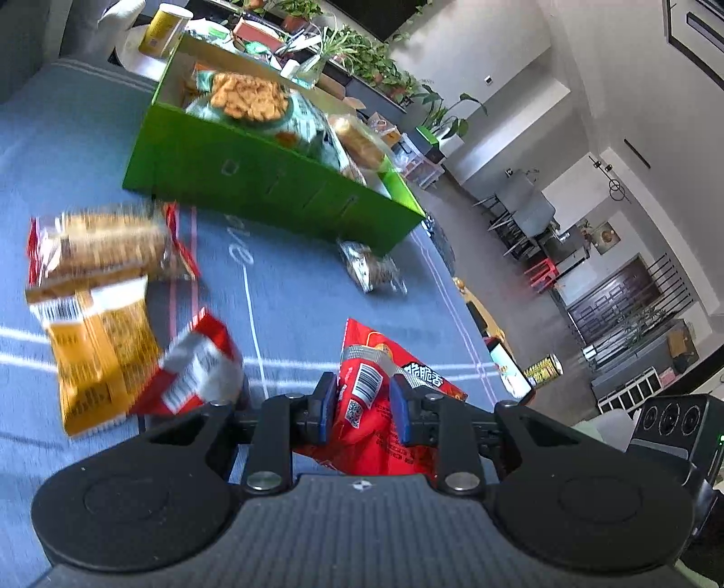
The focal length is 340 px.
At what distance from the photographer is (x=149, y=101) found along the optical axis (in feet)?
0.822

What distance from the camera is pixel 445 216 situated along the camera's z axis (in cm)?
291.7

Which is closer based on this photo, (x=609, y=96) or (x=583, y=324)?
(x=609, y=96)

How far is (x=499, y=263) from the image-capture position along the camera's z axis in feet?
11.161

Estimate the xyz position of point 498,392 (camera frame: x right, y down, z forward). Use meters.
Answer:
(0.169, 0.112, 0.384)

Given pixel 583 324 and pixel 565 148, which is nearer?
pixel 565 148

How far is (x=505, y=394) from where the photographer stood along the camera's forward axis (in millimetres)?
394

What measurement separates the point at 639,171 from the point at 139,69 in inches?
218.92

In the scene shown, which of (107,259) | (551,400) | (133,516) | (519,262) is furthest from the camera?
(519,262)

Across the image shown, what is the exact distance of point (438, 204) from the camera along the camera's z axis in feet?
9.805

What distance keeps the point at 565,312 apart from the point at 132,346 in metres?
6.164

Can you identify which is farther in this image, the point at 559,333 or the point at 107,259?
the point at 559,333

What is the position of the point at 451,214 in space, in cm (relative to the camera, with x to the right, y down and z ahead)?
(85.8, -83.4, 310.1)

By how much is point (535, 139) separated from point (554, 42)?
1481mm

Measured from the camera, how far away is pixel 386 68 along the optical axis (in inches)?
84.65

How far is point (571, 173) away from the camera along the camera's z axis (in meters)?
4.444

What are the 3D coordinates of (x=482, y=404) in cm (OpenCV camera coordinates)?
(13.0, 11.1, 33.9)

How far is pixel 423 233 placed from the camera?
1.709 ft

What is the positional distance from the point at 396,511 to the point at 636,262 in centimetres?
633.4

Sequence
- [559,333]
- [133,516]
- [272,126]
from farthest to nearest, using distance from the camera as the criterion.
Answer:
[559,333] → [272,126] → [133,516]

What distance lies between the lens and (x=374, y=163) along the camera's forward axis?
1.212ft

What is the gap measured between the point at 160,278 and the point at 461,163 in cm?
455.6

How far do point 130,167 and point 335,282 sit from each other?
0.622 feet
